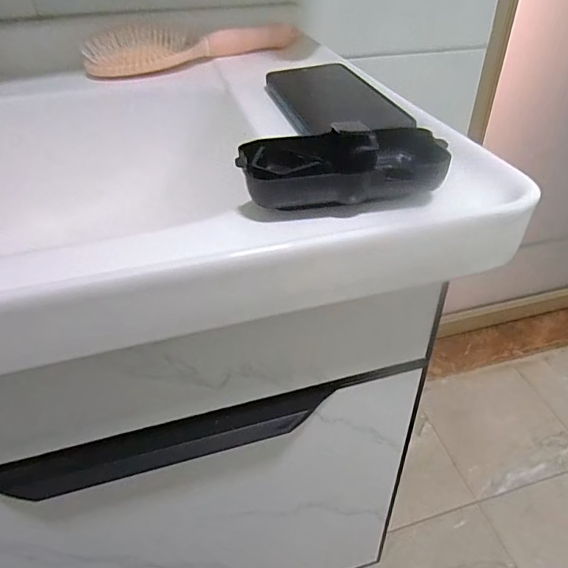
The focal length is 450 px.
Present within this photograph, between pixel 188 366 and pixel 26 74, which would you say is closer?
pixel 188 366

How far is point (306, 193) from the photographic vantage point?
0.23 meters

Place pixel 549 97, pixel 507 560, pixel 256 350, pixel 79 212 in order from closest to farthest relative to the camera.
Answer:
pixel 256 350 → pixel 79 212 → pixel 507 560 → pixel 549 97

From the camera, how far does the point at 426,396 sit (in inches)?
42.38

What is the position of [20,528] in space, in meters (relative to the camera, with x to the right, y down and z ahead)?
(-0.181, 0.167, 0.321)

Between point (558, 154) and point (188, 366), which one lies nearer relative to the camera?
point (188, 366)

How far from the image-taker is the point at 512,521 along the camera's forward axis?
2.818ft

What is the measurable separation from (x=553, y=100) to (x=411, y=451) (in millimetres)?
887

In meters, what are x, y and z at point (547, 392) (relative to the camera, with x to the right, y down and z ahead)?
(0.635, 0.259, 1.068)

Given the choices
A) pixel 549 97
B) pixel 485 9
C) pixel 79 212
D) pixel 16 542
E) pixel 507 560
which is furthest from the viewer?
pixel 549 97

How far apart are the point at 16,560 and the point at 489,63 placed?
89.9 centimetres

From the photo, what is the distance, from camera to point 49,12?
500mm

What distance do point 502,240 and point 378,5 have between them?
0.47 metres

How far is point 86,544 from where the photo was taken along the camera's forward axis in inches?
14.19

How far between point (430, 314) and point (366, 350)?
0.05 m

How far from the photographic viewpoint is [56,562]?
360mm

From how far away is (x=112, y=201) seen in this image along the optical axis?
50.6 centimetres

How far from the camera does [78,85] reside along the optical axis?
0.47 m

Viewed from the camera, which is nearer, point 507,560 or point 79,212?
point 79,212

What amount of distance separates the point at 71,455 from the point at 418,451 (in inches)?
33.14

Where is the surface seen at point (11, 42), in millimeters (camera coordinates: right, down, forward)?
(-290, -258, 476)

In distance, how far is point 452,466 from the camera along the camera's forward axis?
0.95 metres

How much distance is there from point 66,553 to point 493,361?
1.05 metres
